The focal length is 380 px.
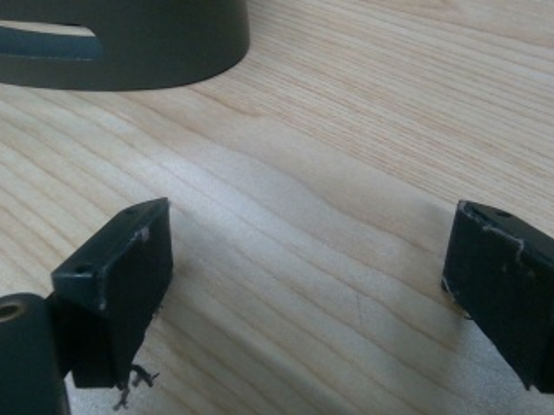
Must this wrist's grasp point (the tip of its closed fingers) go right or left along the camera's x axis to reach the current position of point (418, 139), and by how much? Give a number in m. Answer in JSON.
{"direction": "right", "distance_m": 0.039}

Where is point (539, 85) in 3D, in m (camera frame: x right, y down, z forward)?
(0.096, -0.045, 0.138)

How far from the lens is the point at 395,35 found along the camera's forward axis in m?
0.150

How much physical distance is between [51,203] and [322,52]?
0.357 ft

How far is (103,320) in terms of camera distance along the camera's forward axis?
0.061m

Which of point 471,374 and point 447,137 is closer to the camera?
point 471,374

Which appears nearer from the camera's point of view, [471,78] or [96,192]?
[96,192]

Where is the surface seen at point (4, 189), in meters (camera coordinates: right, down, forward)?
(-0.085, -0.006, 0.114)

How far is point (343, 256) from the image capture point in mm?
105

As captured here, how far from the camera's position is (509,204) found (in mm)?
113

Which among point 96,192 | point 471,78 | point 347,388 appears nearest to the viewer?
point 347,388

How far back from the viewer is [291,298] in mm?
99

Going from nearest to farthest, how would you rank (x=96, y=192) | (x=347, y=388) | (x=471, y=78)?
(x=347, y=388) < (x=96, y=192) < (x=471, y=78)

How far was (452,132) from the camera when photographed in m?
0.126

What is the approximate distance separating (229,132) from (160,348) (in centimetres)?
7.0

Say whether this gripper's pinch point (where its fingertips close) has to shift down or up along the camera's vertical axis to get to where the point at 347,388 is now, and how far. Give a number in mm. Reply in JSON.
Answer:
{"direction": "down", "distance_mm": 36}

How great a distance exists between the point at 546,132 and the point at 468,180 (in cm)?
3.7

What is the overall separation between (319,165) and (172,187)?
46mm

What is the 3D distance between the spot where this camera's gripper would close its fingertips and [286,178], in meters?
0.016

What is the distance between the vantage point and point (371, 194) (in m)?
0.114

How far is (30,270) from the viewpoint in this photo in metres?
0.102

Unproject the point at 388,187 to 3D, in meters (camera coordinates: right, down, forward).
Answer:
(0.034, -0.006, 0.115)

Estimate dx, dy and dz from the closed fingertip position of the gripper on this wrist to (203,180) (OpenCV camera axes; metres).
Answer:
(-0.030, -0.015, 0.004)

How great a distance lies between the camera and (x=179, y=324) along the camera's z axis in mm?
96

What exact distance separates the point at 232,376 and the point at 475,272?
0.060 meters

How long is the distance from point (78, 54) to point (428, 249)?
0.127m

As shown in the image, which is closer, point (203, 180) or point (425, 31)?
point (203, 180)
